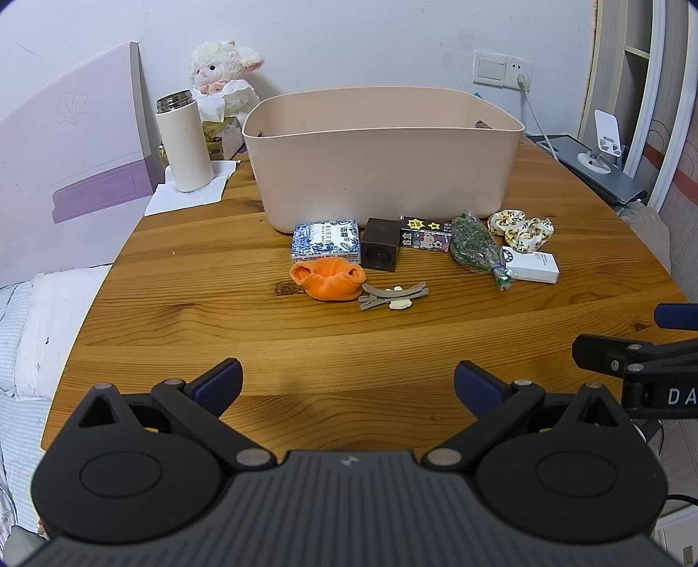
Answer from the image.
Laying a cloth over one half of the frame, right or left, which half leaves the plush lamb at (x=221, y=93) covered? Answer: left
Which way must the camera pan, left or right, for the plush lamb to leave the frame without ever passing the middle? Answer: right
